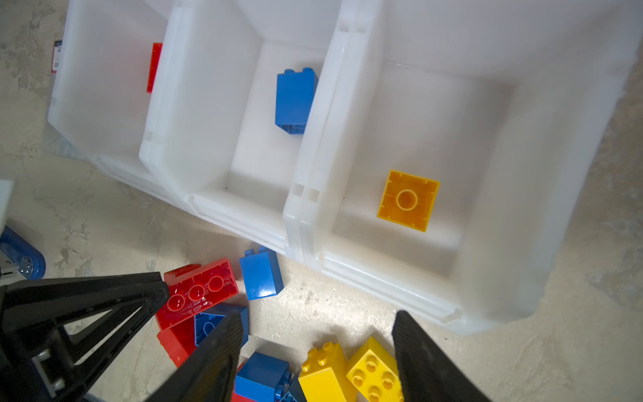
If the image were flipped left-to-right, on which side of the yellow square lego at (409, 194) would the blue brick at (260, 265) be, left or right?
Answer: right
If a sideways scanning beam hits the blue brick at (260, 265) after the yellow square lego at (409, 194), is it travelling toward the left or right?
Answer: left
